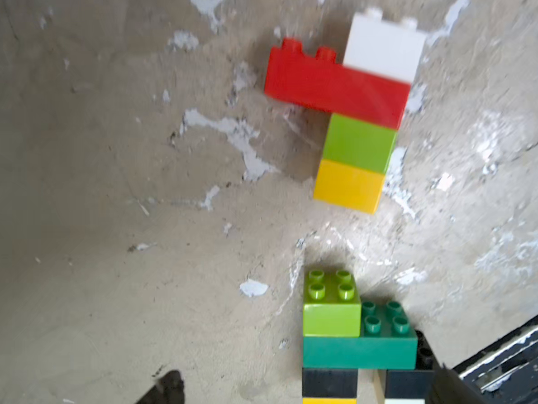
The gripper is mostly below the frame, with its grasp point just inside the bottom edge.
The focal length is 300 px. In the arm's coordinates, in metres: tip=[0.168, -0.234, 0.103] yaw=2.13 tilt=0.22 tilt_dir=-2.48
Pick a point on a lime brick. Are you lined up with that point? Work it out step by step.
Lime brick: pixel (332, 301)
Spot straight below the gripper: (316, 265)
Gap right in the picture ≈ 0.010 m
Gap up in the picture ≈ -0.011 m
Picture right, in the arm's axes = (cos(yaw), sin(yaw)) = (cos(2.13), sin(2.13)) = (-0.531, 0.848)
Picture up, in the arm's axes = (-sin(yaw), cos(yaw)) = (-0.848, -0.531)
Move = gap right × picture right + gap up × picture up = 0.010 × (-0.531, 0.848) + (-0.011) × (-0.848, -0.531) = (0.004, 0.014) m
New position = tip + move = (0.168, -0.234) + (0.004, 0.014) = (0.172, -0.220) m
Length of the move = √(0.004² + 0.014²) = 0.015 m
Lined up (within 0.02 m)? 0.015 < 0.02, so yes
